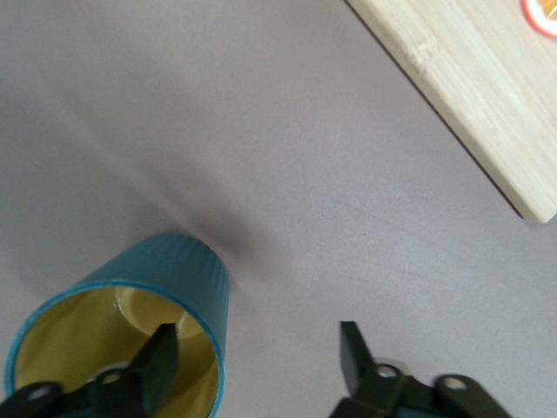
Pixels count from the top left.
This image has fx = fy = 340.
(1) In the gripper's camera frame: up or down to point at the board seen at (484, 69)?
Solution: Up.
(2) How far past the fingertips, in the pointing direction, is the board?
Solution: 5.1 centimetres.
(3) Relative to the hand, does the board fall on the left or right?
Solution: Right.
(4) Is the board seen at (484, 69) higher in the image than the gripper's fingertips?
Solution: Yes.
